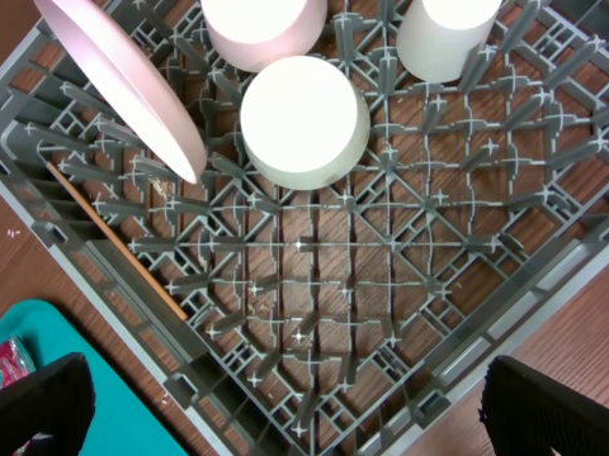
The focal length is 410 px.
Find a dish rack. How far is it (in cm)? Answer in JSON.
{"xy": [392, 291], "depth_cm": 40.4}
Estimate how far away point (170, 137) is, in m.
0.290
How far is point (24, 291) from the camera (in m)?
0.491
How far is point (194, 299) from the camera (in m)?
0.437
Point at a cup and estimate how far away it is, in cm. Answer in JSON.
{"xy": [449, 32], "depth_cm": 30.8}
